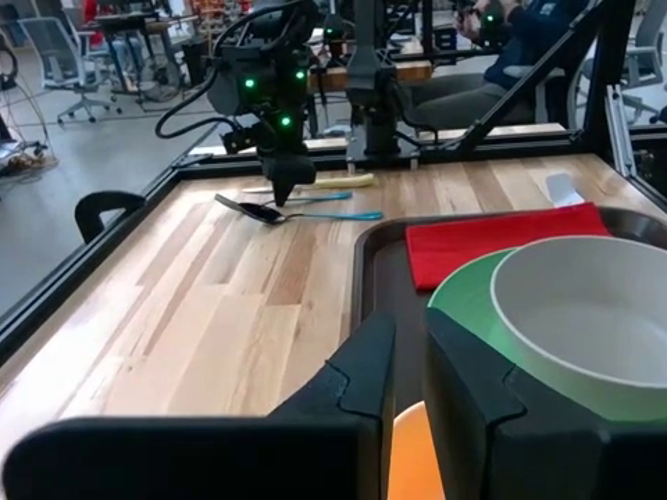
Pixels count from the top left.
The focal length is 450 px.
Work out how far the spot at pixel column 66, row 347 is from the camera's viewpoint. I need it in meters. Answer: 0.468 meters
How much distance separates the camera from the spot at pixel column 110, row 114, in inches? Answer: 208.9 inches
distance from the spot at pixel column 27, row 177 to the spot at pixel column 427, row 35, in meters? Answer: 3.357 meters
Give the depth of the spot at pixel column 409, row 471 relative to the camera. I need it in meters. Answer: 0.227 meters
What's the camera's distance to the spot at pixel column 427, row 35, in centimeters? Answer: 209.0 centimeters
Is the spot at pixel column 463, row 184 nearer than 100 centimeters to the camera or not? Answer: Yes
